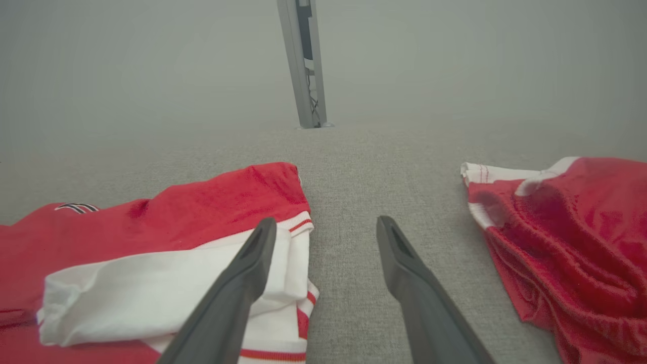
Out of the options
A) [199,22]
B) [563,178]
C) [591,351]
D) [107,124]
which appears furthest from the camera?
[107,124]

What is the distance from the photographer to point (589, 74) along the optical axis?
51.7 centimetres

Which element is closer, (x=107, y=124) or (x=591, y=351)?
(x=591, y=351)

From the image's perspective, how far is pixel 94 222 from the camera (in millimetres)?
173

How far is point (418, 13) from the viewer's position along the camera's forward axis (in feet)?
1.572

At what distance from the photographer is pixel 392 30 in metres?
0.502

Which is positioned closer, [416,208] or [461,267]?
[461,267]

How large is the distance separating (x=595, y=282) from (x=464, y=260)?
61 mm

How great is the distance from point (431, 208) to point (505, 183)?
0.171 feet

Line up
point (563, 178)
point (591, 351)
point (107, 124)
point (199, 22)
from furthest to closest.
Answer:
point (107, 124)
point (199, 22)
point (563, 178)
point (591, 351)

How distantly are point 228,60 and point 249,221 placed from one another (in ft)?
1.704

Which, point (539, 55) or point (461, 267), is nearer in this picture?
point (461, 267)

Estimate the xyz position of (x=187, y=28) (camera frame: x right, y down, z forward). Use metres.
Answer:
(-0.281, -0.364, 0.509)

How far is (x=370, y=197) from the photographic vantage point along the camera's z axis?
0.215 meters

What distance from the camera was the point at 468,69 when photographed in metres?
0.535

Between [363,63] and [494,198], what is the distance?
1.612ft

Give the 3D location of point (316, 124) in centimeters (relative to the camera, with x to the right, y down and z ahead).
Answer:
(-1.5, -20.2, 64.7)

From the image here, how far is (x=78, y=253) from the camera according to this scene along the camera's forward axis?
159 mm

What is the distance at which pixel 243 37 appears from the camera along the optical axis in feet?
1.703

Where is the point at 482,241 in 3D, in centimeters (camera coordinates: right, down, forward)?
(11.0, 2.7, 16.9)

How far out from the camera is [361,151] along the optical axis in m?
0.282

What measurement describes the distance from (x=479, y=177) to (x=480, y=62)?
1.581 feet

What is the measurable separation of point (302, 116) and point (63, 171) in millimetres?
462
